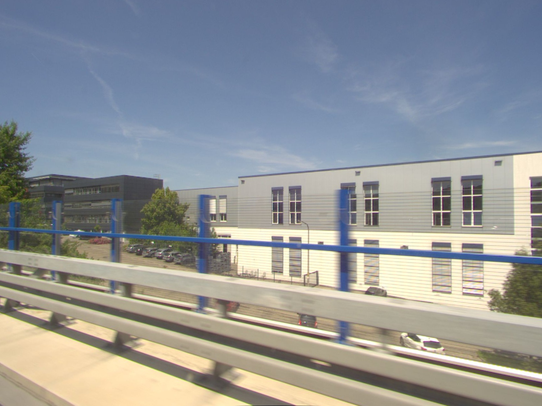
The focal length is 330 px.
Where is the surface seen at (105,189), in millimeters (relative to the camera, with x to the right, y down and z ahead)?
(-37783, -2937, 76555)

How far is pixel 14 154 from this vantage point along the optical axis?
935 inches

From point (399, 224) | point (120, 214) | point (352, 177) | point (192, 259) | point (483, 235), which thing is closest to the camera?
point (120, 214)

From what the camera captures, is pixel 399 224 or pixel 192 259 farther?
pixel 192 259

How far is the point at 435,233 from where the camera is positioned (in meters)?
37.3

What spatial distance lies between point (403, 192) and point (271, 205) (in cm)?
1907

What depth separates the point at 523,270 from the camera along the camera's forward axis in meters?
13.3

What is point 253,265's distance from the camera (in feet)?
169

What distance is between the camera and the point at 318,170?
4590cm

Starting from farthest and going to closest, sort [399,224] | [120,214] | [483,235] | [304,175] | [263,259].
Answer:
[263,259]
[304,175]
[399,224]
[483,235]
[120,214]

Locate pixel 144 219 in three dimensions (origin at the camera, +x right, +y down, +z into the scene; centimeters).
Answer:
(-2489, 320, 6594)

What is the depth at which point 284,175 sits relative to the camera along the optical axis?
49.1 m

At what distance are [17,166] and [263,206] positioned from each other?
32250mm

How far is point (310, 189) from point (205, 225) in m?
42.5

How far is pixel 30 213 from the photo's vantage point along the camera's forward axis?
22.1m

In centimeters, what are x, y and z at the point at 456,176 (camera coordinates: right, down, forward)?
(2044, -278, 3646)

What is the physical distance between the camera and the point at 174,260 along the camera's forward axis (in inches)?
2092

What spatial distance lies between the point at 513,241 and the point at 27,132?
4403 cm

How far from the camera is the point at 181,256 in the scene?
52.7 metres

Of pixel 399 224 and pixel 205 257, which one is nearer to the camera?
pixel 205 257

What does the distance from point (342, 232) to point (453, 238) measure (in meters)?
38.4

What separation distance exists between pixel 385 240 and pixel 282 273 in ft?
52.0
